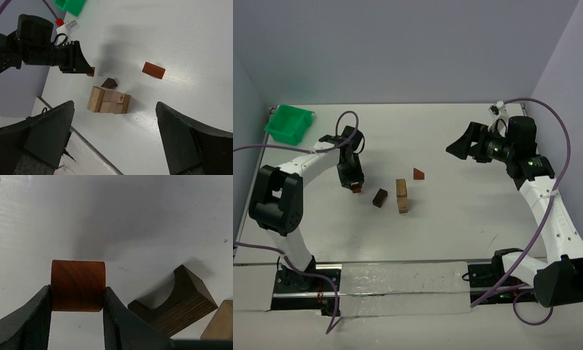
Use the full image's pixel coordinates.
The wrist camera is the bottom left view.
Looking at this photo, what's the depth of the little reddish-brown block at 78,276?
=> Somewhere near 13.9 cm.
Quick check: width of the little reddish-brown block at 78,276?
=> Roughly 3.0 cm.
